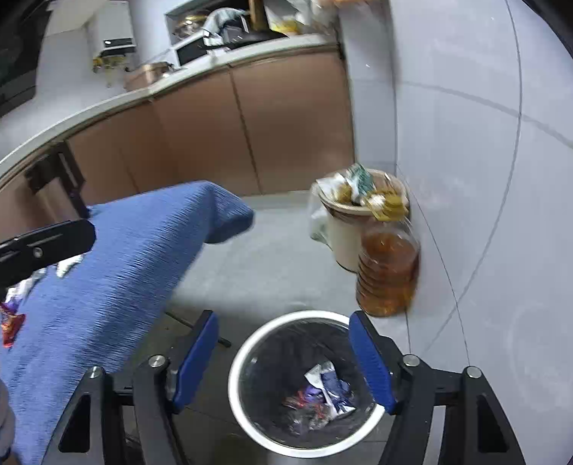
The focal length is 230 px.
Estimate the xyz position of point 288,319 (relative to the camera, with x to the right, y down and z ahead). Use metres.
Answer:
(0.004, 0.150, 0.384)

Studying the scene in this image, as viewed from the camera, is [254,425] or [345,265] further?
[345,265]

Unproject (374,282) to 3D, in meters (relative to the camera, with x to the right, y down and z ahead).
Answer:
(0.225, 0.124, 0.557)

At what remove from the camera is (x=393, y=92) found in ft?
1.961

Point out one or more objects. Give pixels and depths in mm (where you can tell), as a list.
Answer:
- crumpled clear wrapper (303, 406)
- white bin (236, 385): 298 mm
- blue carton (331, 385): 395 mm

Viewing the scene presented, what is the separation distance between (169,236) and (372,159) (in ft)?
2.343

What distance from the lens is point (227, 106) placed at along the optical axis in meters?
0.898

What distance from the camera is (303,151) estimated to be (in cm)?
97.8

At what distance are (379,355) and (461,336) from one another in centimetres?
32.0

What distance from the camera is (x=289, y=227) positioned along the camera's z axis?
1056mm

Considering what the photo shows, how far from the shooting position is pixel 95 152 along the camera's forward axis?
64.2cm

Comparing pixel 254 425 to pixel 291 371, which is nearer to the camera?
pixel 254 425

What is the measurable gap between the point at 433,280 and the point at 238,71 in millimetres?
996

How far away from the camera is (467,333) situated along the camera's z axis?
0.795 ft

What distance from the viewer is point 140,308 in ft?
0.767

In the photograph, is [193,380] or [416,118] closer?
[193,380]

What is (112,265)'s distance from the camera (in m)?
0.259

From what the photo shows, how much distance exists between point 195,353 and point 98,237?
44.7cm
